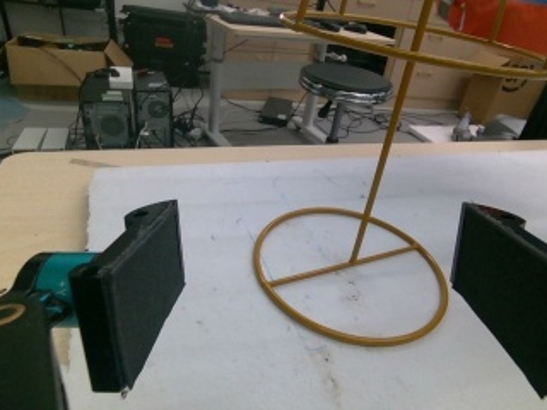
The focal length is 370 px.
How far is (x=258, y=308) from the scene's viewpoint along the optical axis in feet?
0.866

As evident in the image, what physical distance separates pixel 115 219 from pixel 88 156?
0.168m

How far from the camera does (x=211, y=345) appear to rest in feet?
0.769

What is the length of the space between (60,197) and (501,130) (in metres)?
2.602

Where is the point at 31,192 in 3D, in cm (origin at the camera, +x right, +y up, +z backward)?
(-24.7, 1.3, -38.3)

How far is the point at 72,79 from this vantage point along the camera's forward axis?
7.323ft

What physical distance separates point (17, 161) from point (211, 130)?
1.575 meters

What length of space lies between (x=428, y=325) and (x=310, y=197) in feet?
0.593

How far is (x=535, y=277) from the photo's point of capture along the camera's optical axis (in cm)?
7.1

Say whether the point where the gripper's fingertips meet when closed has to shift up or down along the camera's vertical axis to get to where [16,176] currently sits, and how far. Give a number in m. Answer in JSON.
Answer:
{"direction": "up", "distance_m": 0.038}

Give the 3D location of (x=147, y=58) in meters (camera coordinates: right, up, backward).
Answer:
(-0.904, 1.054, -2.686)

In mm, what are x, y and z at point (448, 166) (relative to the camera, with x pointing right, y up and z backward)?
(249, 55, -521)

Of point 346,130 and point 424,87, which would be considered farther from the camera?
point 424,87

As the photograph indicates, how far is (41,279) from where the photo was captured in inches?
2.99

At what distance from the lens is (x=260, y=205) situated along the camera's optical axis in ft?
1.232

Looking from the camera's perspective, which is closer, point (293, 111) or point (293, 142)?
point (293, 142)

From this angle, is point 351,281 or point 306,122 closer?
point 351,281

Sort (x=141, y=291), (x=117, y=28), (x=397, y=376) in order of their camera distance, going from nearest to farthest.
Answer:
(x=141, y=291), (x=397, y=376), (x=117, y=28)

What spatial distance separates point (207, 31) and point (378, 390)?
2.804m

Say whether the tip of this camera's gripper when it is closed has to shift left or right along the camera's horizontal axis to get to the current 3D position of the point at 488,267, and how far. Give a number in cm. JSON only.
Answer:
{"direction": "right", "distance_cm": 3.9}

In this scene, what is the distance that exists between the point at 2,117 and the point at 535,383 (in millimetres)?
2528

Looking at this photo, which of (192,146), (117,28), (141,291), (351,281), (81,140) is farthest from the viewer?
(117,28)

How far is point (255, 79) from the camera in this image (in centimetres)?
255.8

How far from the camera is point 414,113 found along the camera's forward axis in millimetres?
2852

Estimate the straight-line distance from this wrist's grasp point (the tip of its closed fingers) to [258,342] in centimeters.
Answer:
15.3

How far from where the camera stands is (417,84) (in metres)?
2.830

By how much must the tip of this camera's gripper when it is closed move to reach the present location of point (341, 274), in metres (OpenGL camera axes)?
(0.043, -0.049, -0.190)
